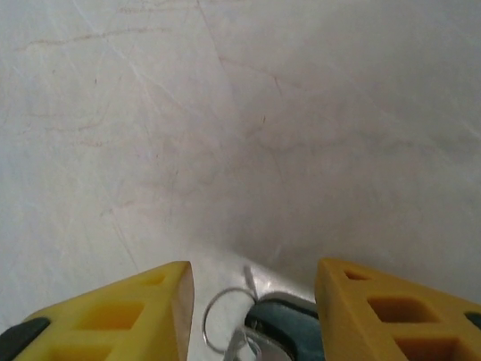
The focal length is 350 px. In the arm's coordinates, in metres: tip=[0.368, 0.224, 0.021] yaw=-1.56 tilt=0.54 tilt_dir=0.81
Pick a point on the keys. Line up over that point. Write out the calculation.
Keys: pixel (275, 319)
Going straight down, the gripper lands at: (266, 266)
Offset right in the image: about 0.004 m
Offset up in the image: about -0.014 m
Image right, in the arm's axes = (cos(yaw), sin(yaw)) = (cos(-1.56), sin(-1.56)) = (0.011, -1.000)
Image up, in the arm's axes = (-sin(yaw), cos(yaw)) = (1.000, 0.011)
Move = offset right * image right + offset up * image up = 0.004 * (0.011, -1.000) + (-0.014) * (1.000, 0.011) = (-0.014, -0.004) m
New position = tip + move = (0.368, 0.224) + (-0.014, -0.004) = (0.354, 0.220) m
Length of the move = sqrt((-0.014)^2 + (-0.004)^2) = 0.015 m
Lined up before the move (within 0.02 m)? 0.015 < 0.02, so yes
